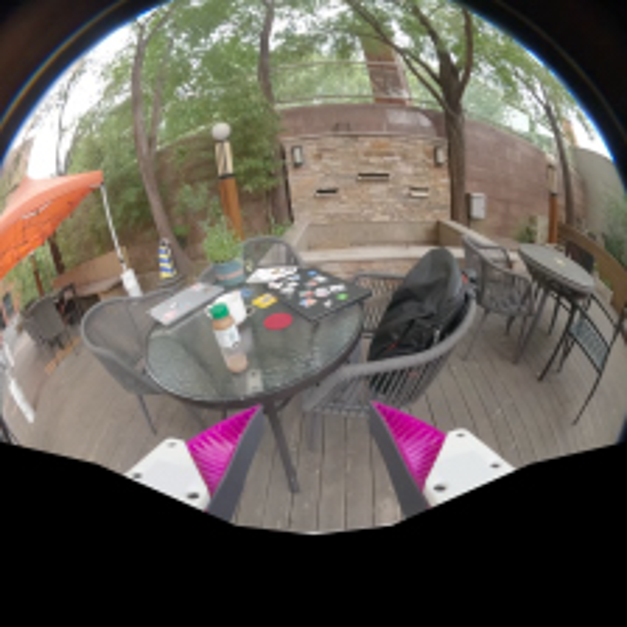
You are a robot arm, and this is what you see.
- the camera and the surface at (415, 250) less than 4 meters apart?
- yes
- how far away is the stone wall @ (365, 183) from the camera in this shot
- Approximately 3.23 meters.
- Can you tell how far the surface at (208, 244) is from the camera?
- Maybe 0.95 meters.
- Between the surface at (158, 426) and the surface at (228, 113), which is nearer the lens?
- Looks like the surface at (158, 426).
